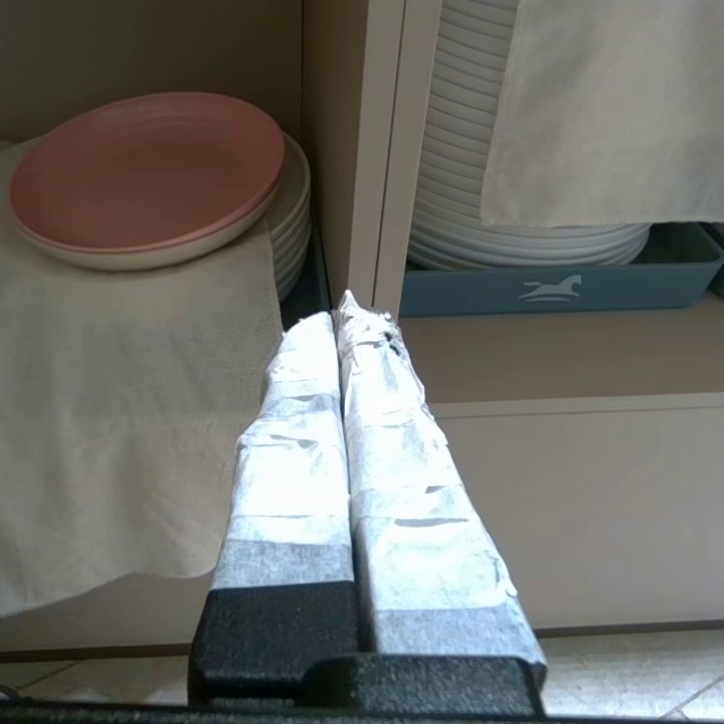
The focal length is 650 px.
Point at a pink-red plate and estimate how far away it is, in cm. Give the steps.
Pixel: (144, 184)
Opposite edges: (13, 208), (284, 154)
Apparent span = √((284 − 13)² + (208 − 154)²) = 276 px
Actual span ≈ 17.9 cm
Distance from the camera = focal length × actual span / apparent span = 650 × 17.9 / 276 = 42.2 cm
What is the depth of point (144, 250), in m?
0.374
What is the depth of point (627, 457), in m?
0.450
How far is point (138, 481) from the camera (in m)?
0.423
